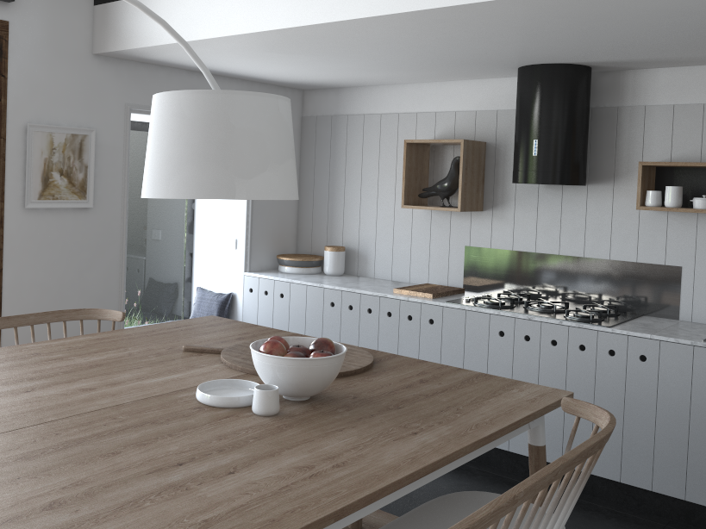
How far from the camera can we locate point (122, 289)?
474 centimetres

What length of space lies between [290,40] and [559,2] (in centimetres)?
145

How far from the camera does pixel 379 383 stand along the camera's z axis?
8.91ft

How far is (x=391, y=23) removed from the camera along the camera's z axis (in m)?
3.28

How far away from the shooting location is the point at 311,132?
5.85 meters

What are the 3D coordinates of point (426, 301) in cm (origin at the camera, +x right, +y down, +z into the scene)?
(44, 22, 465)

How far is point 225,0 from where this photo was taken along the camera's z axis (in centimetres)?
367

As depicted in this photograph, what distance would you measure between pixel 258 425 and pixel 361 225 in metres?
3.51

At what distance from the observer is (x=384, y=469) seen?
6.32ft

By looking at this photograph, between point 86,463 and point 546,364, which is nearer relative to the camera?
point 86,463

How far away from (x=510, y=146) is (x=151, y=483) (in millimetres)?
3645

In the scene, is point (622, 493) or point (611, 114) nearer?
point (622, 493)

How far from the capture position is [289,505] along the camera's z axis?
5.56 ft

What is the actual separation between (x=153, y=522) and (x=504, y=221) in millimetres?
3705

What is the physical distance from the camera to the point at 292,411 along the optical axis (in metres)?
2.35

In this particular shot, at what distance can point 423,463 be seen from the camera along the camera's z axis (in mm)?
1987

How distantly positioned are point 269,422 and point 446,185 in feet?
9.77

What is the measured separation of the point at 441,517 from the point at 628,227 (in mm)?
2653

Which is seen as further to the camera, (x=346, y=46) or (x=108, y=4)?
(x=108, y=4)

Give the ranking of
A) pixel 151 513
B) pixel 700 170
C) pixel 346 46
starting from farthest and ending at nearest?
pixel 700 170, pixel 346 46, pixel 151 513

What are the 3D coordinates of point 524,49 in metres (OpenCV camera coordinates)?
(0.87, -1.09, 3.83)

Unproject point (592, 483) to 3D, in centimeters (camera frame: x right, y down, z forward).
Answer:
(124, 113, 412)

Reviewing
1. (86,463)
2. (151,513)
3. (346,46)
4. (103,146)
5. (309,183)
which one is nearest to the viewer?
(151,513)
